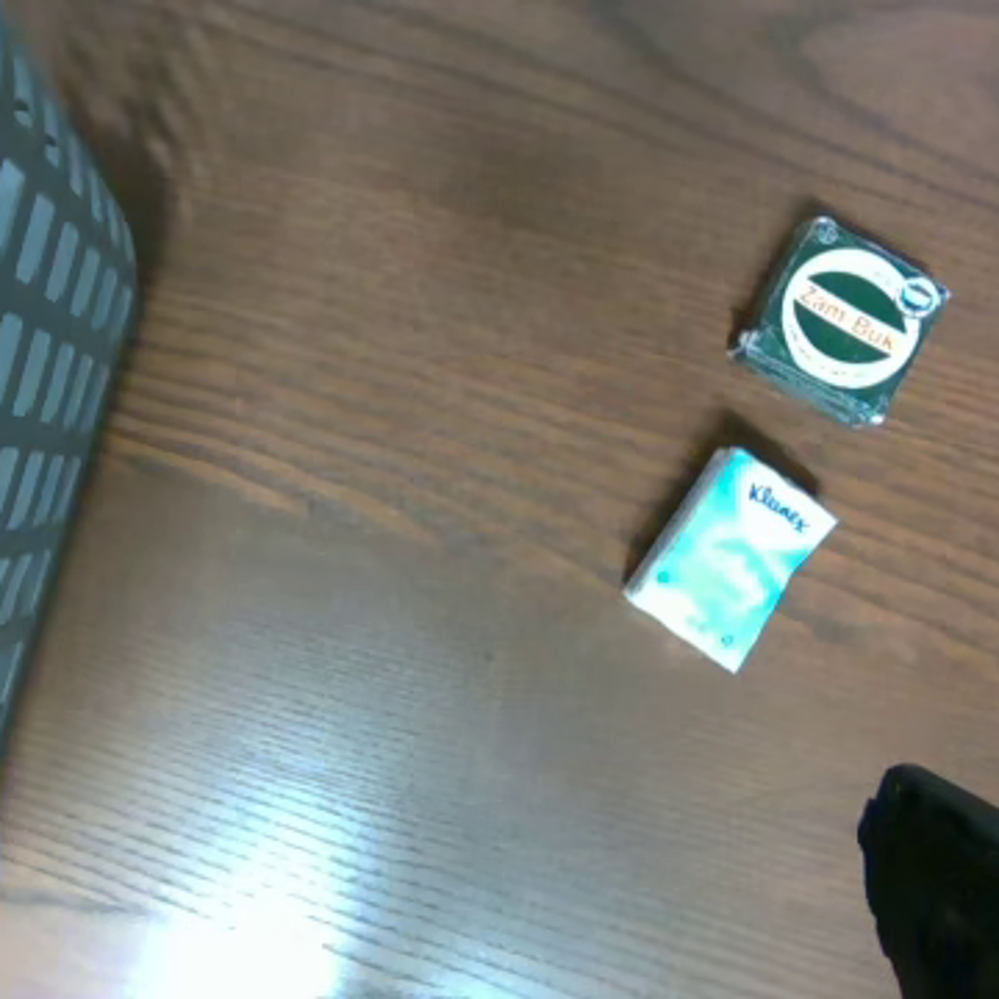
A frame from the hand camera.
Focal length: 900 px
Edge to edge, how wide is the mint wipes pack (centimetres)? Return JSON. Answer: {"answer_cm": 4.9}
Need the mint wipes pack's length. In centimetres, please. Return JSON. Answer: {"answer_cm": 7.2}
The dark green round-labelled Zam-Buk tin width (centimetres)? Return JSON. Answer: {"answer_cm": 6.3}
